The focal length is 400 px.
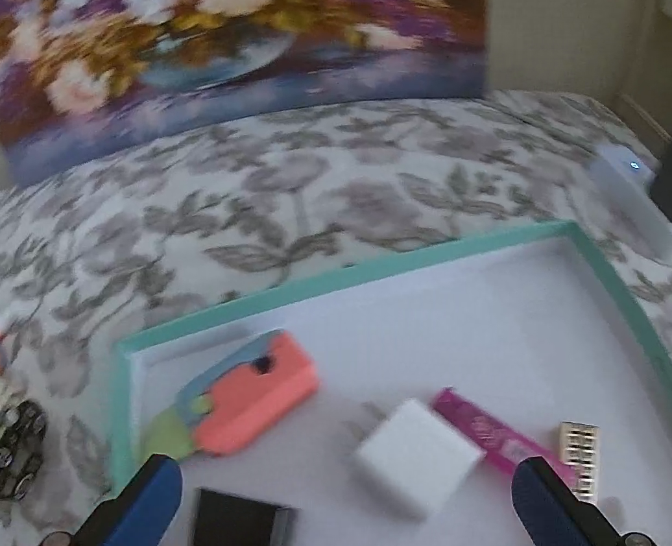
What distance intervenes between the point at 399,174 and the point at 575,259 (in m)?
0.147

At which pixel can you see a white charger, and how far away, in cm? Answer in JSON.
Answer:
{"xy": [418, 458], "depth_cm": 14.7}

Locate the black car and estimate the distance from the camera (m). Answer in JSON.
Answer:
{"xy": [15, 449], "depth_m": 0.163}

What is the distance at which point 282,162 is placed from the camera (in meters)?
0.331

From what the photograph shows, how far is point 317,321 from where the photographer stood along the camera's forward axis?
22.2 cm

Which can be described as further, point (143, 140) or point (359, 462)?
point (143, 140)

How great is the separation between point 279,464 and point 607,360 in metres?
0.194

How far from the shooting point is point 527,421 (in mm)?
175

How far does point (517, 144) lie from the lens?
333mm

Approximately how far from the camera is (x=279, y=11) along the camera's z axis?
1.071ft

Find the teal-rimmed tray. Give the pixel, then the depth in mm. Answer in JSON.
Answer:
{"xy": [612, 341], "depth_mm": 198}

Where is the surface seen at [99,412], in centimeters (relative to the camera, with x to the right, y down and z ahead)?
(-14.6, 7.9, 20.2)

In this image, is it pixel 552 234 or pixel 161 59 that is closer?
pixel 552 234

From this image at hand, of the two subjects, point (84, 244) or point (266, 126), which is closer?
point (84, 244)

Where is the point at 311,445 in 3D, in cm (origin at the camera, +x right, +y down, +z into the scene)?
(-1.2, 8.3, 18.0)

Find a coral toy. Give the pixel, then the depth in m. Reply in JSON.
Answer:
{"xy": [252, 397], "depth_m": 0.178}

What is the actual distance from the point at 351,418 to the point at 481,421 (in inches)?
2.50

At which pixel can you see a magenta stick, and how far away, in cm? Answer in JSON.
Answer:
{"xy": [492, 432], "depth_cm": 15.9}

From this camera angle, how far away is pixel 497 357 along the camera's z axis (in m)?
0.200

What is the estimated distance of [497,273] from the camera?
0.766ft

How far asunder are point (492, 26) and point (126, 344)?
0.493 metres

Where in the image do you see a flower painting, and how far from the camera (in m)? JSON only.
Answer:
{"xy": [220, 14], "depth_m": 0.322}

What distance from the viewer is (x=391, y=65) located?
37.0 centimetres
